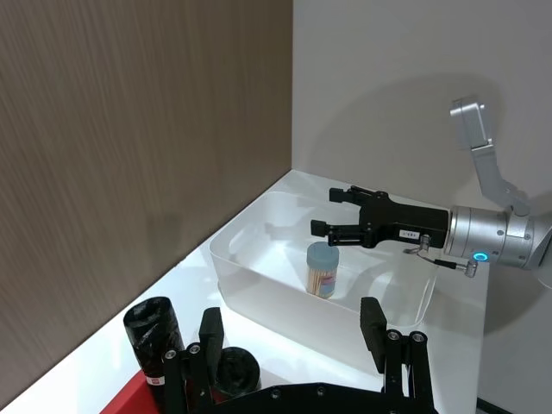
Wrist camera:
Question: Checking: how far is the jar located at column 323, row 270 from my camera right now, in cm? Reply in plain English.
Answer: The jar located at column 323, row 270 sits 50.7cm from the camera.

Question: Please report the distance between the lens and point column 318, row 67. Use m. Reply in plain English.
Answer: In camera coordinates, point column 318, row 67 has a depth of 0.777m.

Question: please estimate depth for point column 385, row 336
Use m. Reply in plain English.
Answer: Looking through the camera, point column 385, row 336 is about 0.160m away.

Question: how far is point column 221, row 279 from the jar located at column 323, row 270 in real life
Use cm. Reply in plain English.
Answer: The 3D distance between the jar located at column 323, row 270 and point column 221, row 279 comes to 15.3cm.

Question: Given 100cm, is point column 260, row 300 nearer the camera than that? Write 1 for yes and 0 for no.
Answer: 1

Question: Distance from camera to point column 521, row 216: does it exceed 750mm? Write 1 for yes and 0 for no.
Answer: 0

